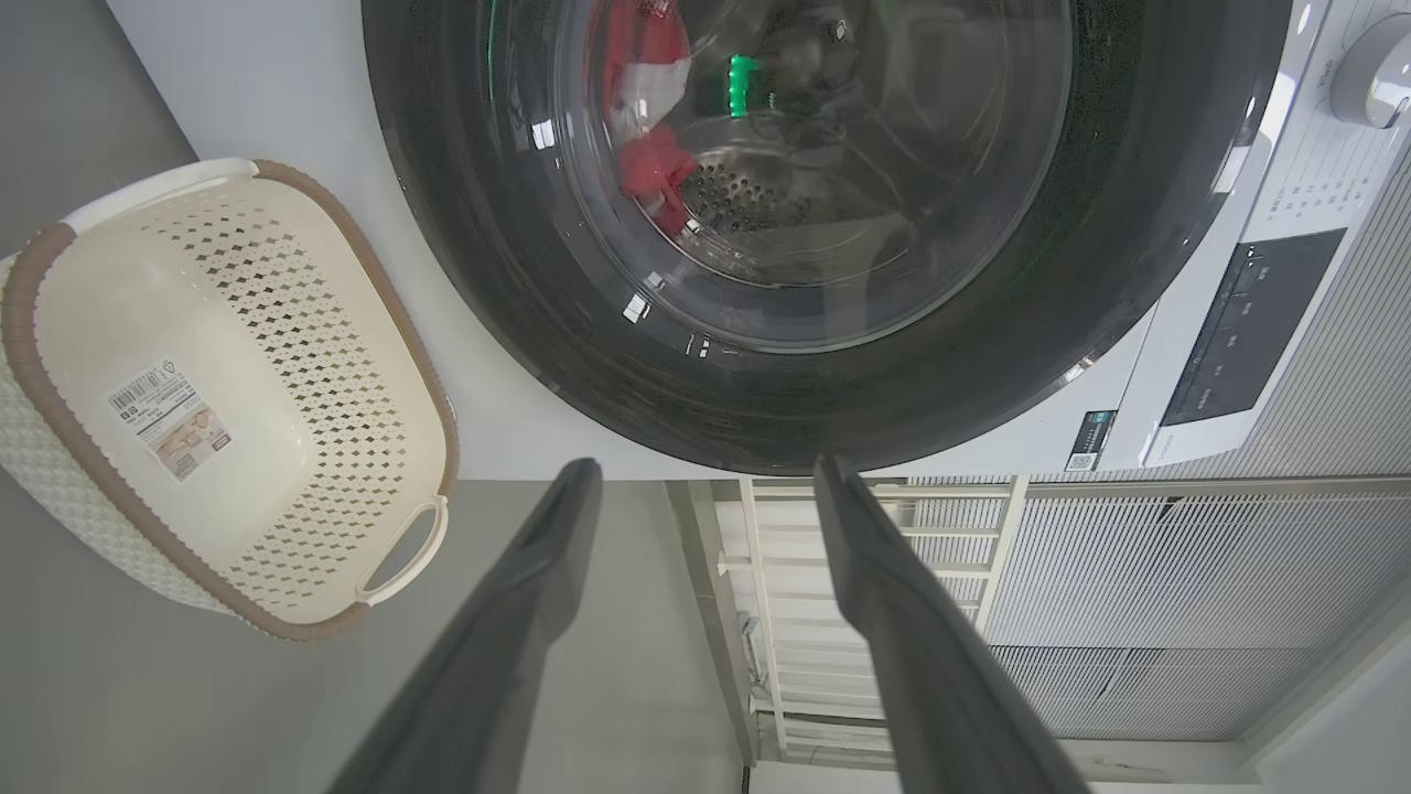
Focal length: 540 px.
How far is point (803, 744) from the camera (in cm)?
283.3
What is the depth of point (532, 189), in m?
0.35
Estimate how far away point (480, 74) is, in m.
0.31
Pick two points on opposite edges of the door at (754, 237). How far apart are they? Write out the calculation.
True size ≈ 47.3 cm
Endpoints: (426, 237), (1199, 237)
Size in pixels = 1199 - 426 = 773 px
